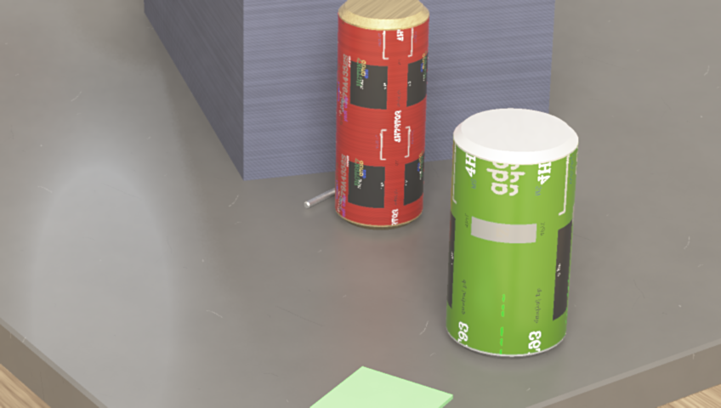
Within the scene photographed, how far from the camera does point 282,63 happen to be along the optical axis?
4.890ft

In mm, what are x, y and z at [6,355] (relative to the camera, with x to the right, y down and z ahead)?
(-195, 84, 1349)

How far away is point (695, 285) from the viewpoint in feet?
4.595

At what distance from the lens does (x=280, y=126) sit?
1508mm

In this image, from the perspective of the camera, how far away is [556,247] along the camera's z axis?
1.294 metres

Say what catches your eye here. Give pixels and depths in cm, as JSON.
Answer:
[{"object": "can", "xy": [511, 232], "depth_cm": 128.0}]

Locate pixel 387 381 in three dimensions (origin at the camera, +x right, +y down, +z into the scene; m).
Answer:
(0.014, 0.093, 1.288)

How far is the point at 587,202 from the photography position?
1.498 metres

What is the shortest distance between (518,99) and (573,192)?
261mm

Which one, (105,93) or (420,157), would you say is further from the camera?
(105,93)

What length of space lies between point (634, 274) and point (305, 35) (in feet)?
0.824

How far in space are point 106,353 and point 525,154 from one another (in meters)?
0.251

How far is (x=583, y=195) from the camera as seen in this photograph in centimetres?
150.6

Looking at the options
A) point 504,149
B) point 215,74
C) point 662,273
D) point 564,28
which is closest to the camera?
point 504,149

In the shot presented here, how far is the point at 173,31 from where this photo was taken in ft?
5.514

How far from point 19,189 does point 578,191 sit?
1.128 ft

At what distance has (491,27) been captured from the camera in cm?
152.1

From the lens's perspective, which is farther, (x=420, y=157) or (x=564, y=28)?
(x=564, y=28)
